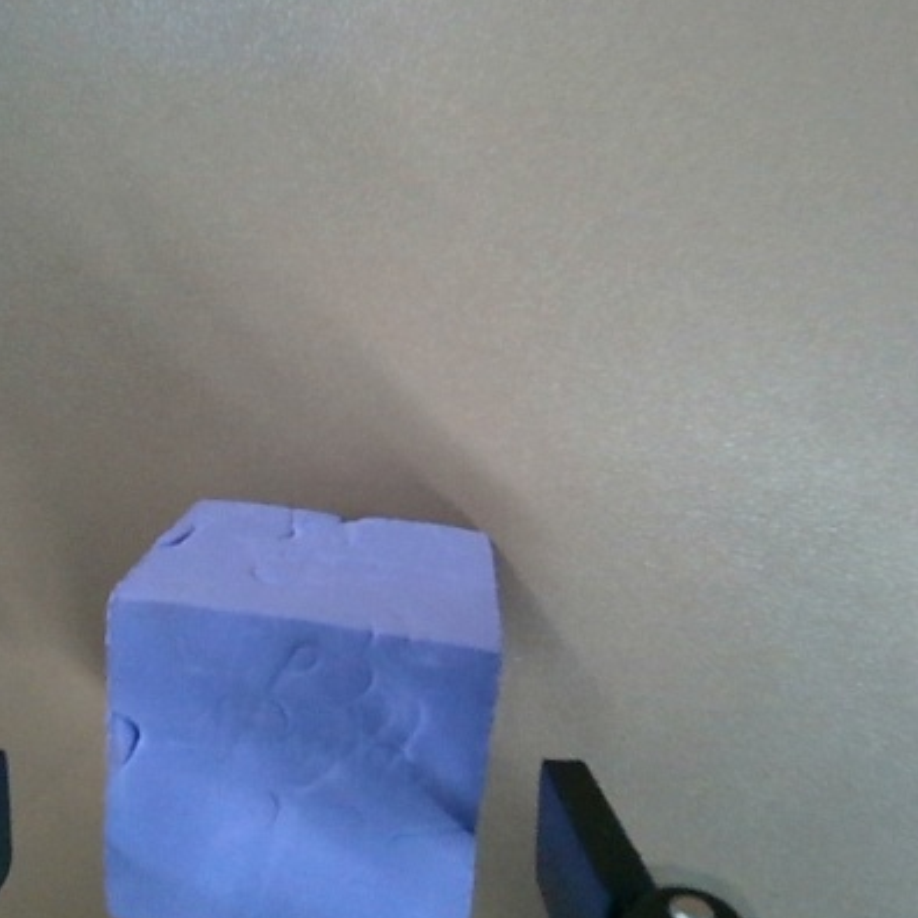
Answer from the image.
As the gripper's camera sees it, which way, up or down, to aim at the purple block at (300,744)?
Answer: up
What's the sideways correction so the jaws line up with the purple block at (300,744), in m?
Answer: right by 0.006
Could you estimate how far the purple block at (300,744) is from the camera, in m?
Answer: 0.135
